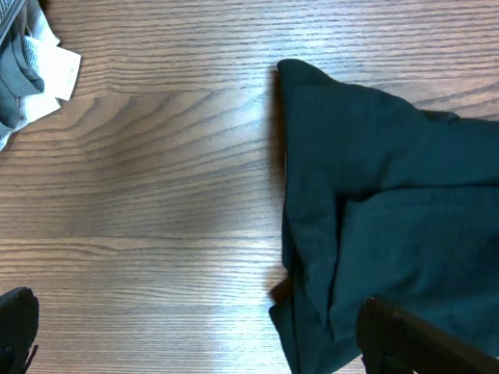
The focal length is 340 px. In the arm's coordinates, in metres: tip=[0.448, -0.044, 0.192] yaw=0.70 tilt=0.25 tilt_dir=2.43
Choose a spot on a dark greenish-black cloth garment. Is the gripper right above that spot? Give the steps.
Dark greenish-black cloth garment: pixel (408, 208)
Going straight down, the gripper lands at: (208, 180)
Gap right in the image ≈ 0.160 m
Gap up in the image ≈ -0.015 m
Image right, in the arm's axes = (cos(yaw), sin(yaw)) = (cos(0.70), sin(0.70)) = (0.765, 0.644)
Image up, in the arm's axes = (-sin(yaw), cos(yaw)) = (-0.644, 0.765)
Move = gap right * image right + gap up * image up = 0.160 * (0.765, 0.644) + (-0.015) * (-0.644, 0.765) = (0.132, 0.092) m
New position = tip + move = (0.448, -0.044) + (0.132, 0.092) = (0.580, 0.048) m
Length of the move = sqrt(0.132^2 + 0.092^2) = 0.161 m
Lined up (within 0.02 m)? 0.161 >= 0.02, so no
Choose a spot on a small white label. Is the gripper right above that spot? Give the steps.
Small white label: pixel (54, 61)
Going straight down, the gripper lands at: (208, 180)
Gap right in the image ≈ -0.119 m
Gap up in the image ≈ 0.093 m
Image right, in the arm's axes = (cos(yaw), sin(yaw)) = (cos(0.70), sin(0.70)) = (0.765, 0.644)
Image up, in the arm's axes = (-sin(yaw), cos(yaw)) = (-0.644, 0.765)
Move = gap right * image right + gap up * image up = -0.119 * (0.765, 0.644) + 0.093 * (-0.644, 0.765) = (-0.151, -0.005) m
New position = tip + move = (0.448, -0.044) + (-0.151, -0.005) = (0.297, -0.049) m
Length of the move = sqrt((-0.151)^2 + (-0.005)^2) = 0.151 m
Lined up (within 0.02 m)? 0.151 >= 0.02, so no
